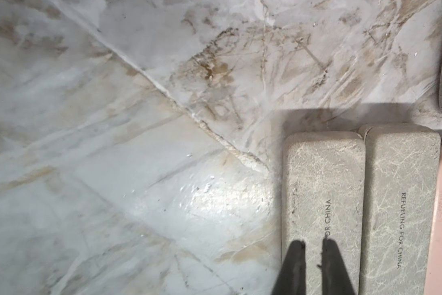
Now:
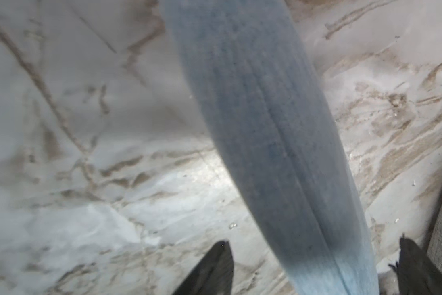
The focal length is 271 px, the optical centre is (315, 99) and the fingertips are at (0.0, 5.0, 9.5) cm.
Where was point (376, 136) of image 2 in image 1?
out of view
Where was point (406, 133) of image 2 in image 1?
out of view
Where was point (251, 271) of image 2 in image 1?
[323, 68]
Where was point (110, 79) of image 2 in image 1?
out of view
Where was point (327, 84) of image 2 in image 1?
out of view
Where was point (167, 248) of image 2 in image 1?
[277, 30]
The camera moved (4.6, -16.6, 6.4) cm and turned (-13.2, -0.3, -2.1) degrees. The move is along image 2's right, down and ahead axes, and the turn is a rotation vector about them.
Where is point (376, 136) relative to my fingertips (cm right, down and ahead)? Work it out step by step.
Same point in image 1: out of view, so can't triangulate
Depth ≈ 14.6 cm
Right of the camera = (x - centre x) · depth / focal length = (376 - 315) · 14.6 / 271 = 3.3 cm
Down from the camera = (y - centre y) · depth / focal length = (136 - 99) · 14.6 / 271 = 2.0 cm
From the fingertips = (right, down, depth) - fingertips = (3.3, 2.0, 14.6) - (0.0, 5.0, 9.5) = (3.3, -3.0, 5.1) cm
Would closing now pinch that exact spot? no
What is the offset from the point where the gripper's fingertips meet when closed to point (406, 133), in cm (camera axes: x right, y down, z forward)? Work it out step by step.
Same point in image 1: out of view, so can't triangulate
Depth ≈ 15.2 cm
Right of the camera = (x - centre x) · depth / focal length = (406 - 315) · 15.2 / 271 = 5.1 cm
Down from the camera = (y - centre y) · depth / focal length = (133 - 99) · 15.2 / 271 = 1.9 cm
From the fingertips = (right, down, depth) - fingertips = (5.1, 1.9, 15.2) - (0.0, 5.0, 9.5) = (5.1, -3.1, 5.7) cm
Would closing now pinch that exact spot? no
